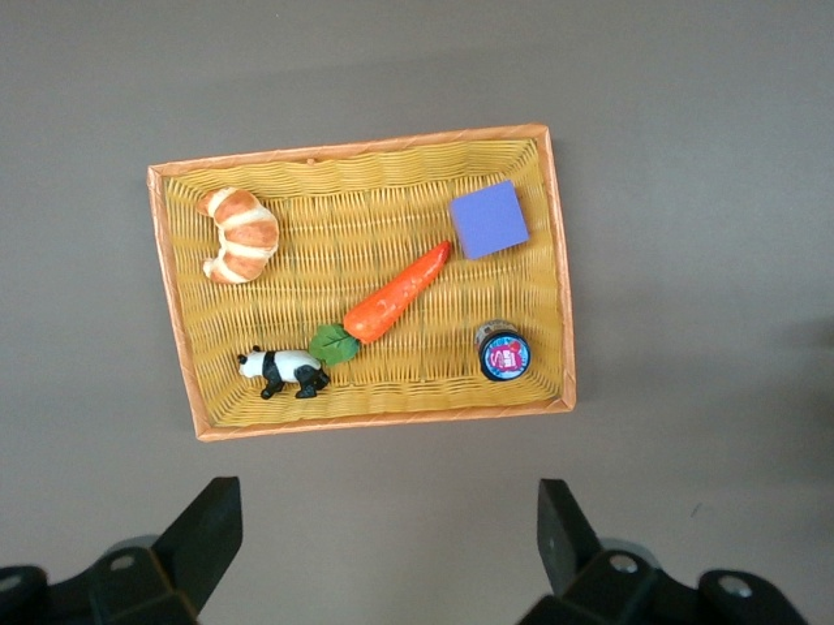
<question>To push the purple block @ 488,218 closer to the golden-brown croissant, which way in the camera image should the gripper shove it, left or right? Return JSON.</question>
<answer>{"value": "left"}</answer>
<question>Suppose the arm on whichever side of the frame is closer handles the golden-brown croissant. Is that the left-side arm? Return JSON.</question>
<answer>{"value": "yes"}</answer>
<question>If each had a box made to fit it snugly and you swapped their boxes, which would rattle around loosely, the purple block @ 488,218 or the tray @ 360,208? Return JSON.</question>
<answer>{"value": "the purple block"}</answer>
